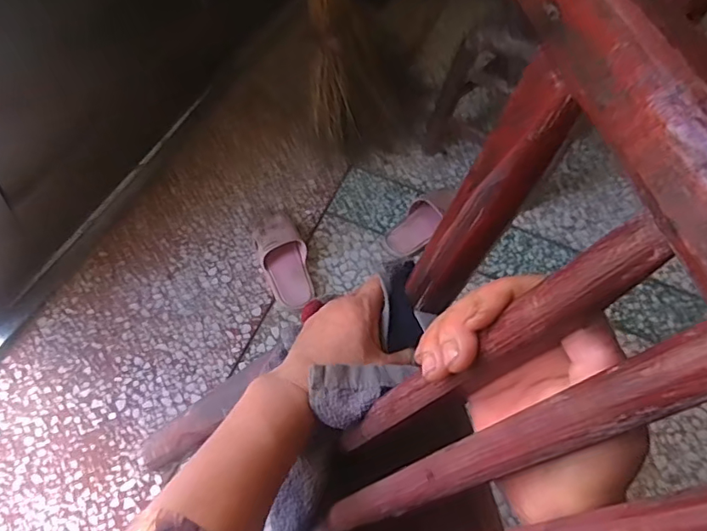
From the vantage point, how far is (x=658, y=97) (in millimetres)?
165

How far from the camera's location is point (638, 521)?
0.567 ft

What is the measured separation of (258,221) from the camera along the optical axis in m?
0.99

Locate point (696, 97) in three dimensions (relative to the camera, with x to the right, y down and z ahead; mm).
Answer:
(97, -48, 158)

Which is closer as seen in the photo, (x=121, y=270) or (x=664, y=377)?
(x=664, y=377)

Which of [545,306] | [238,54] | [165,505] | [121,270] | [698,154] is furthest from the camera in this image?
[238,54]

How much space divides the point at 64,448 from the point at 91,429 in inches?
1.71

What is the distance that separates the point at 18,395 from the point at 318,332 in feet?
2.07

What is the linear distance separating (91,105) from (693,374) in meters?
1.07

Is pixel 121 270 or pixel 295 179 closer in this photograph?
pixel 121 270

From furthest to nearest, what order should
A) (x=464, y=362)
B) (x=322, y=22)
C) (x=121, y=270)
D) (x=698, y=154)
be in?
(x=322, y=22) > (x=121, y=270) > (x=464, y=362) > (x=698, y=154)

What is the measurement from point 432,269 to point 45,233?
80.0 cm

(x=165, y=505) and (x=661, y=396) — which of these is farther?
(x=165, y=505)

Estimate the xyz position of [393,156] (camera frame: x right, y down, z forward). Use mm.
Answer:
(84, -246, 1177)

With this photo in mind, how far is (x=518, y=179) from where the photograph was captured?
261 millimetres

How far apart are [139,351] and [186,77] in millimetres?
631

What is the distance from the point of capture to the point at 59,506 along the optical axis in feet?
2.20

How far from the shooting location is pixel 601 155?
50.22 inches

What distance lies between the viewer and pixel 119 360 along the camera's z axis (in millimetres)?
798

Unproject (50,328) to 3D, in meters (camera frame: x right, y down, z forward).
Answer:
(-0.508, 0.104, 0.810)

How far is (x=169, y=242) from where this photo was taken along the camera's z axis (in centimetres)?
94.2

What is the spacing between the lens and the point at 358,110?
1136mm

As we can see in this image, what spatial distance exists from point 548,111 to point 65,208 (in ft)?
3.03
